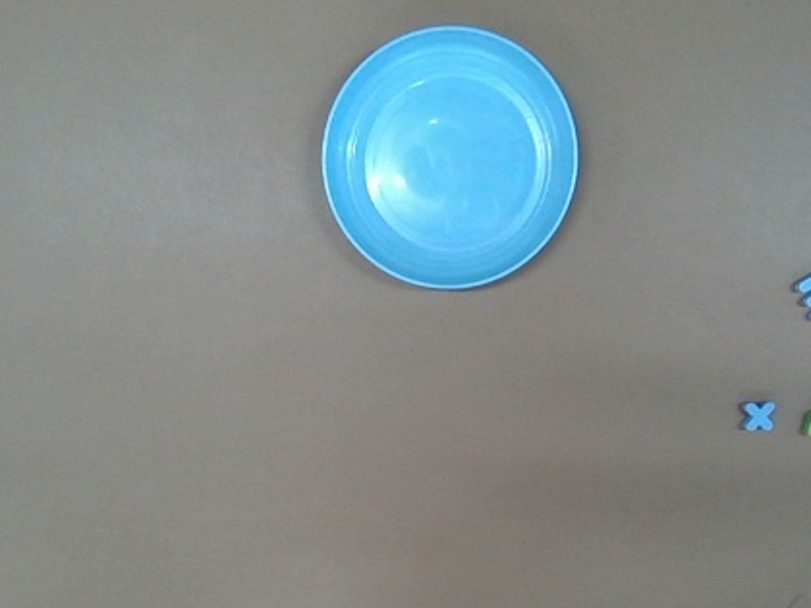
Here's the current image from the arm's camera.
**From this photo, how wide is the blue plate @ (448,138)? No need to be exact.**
0.20 metres

